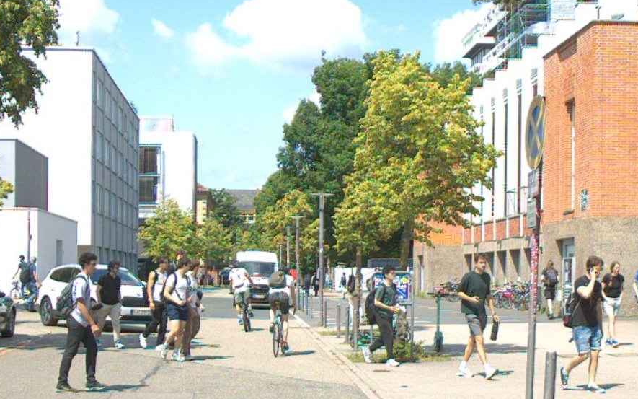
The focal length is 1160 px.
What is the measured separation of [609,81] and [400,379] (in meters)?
22.0

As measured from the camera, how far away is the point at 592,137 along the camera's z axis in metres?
37.3

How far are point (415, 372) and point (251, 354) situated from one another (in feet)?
15.9

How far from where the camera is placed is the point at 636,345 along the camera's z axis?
79.4 feet

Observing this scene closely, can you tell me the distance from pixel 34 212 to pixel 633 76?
33.7 meters

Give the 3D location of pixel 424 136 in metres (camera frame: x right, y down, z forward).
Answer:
(2.02, -1.16, 22.61)

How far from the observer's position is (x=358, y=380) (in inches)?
707

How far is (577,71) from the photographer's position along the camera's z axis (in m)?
39.0

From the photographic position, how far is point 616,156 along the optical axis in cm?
3733

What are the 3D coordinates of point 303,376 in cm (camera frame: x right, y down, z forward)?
(-24, 270, 1849)

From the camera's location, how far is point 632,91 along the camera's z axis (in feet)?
123

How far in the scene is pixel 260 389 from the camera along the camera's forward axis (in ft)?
52.7

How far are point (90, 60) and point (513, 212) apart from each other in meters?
34.9

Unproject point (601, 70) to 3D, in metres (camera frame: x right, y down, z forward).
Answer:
(8.93, -3.87, 37.39)

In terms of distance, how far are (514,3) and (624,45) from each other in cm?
2943

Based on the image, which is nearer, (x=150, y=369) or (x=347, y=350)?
(x=150, y=369)

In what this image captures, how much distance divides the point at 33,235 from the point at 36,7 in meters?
39.9

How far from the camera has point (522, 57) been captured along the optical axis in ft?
182

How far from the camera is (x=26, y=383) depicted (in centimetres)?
1621
